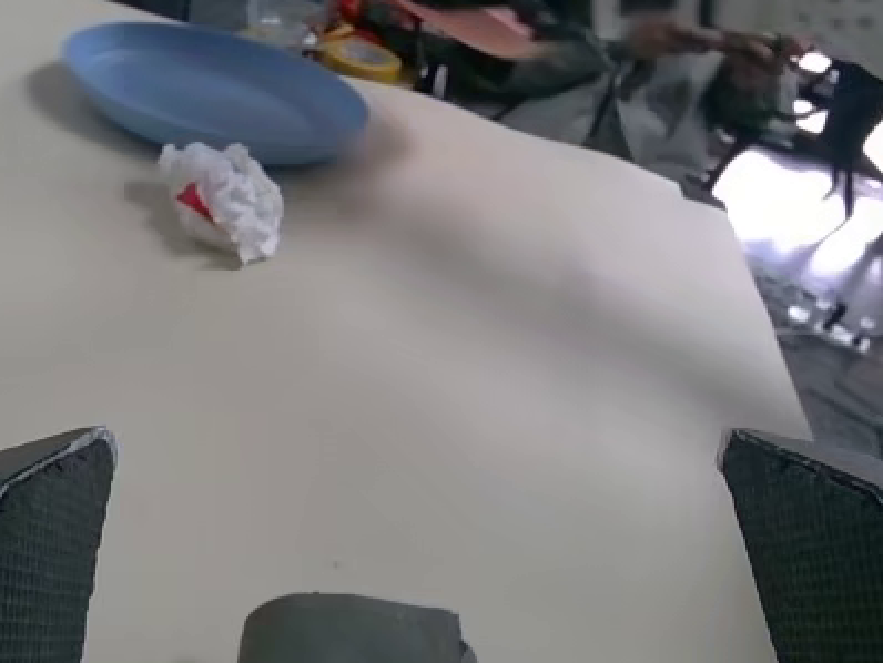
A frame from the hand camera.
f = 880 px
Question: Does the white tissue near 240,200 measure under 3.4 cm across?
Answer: No

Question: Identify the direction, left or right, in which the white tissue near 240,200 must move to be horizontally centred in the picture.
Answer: Right

